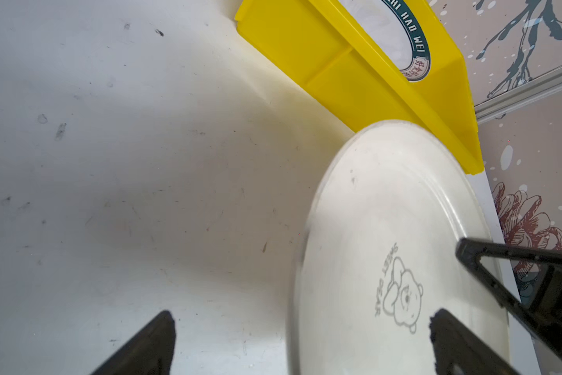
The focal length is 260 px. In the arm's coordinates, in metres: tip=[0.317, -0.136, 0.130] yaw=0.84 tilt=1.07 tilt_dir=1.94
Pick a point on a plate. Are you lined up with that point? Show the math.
Plate: at (395, 207)
Going straight down, the gripper lands at: (285, 323)
Gap right in the picture ≈ 0.093 m
Gap up in the picture ≈ 0.061 m
Picture right, in the arm's axes = (cos(yaw), sin(yaw)) = (cos(0.84), sin(0.84)) = (0.667, 0.745)
Picture up, in the arm's axes = (-sin(yaw), cos(yaw)) = (-0.745, 0.667)
Move = gap right × picture right + gap up × picture up = 0.093 × (0.667, 0.745) + 0.061 × (-0.745, 0.667) = (0.017, 0.110) m
Goal = tip + move = (0.317, -0.136) + (0.017, 0.110) = (0.334, -0.026) m
Distance to move = √(0.017² + 0.110²) = 0.111 m
Lined up (within 0.02 m)? 0.111 ≥ 0.02, so no
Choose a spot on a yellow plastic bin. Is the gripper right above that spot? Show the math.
Yellow plastic bin: at (297, 23)
Going straight down, the gripper lands at: (285, 323)
Gap right in the picture ≈ 0.043 m
Gap up in the picture ≈ 0.234 m
Picture right, in the arm's axes = (cos(yaw), sin(yaw)) = (cos(0.84), sin(0.84)) = (0.667, 0.745)
Picture up, in the arm's axes = (-sin(yaw), cos(yaw)) = (-0.745, 0.667)
Move = gap right × picture right + gap up × picture up = 0.043 × (0.667, 0.745) + 0.234 × (-0.745, 0.667) = (-0.146, 0.188) m
Goal = tip + move = (0.317, -0.136) + (-0.146, 0.188) = (0.171, 0.052) m
Distance to move = √((-0.146)² + 0.188²) = 0.238 m
Lined up (within 0.02 m)? 0.238 ≥ 0.02, so no
